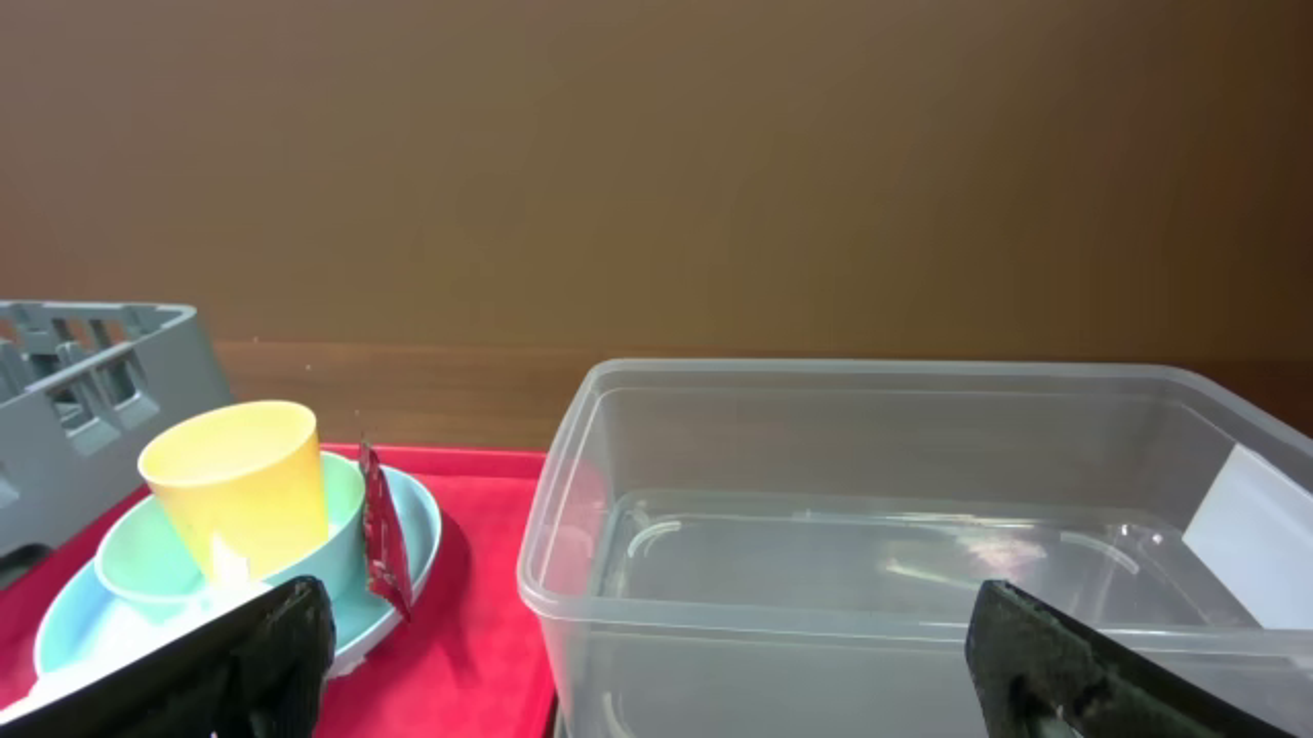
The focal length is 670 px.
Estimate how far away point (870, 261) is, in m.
0.567
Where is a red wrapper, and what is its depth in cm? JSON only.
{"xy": [380, 538], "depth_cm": 31.1}
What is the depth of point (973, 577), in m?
0.344
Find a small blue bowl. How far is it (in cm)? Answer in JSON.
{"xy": [134, 558], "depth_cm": 31.3}
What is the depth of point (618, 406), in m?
0.362
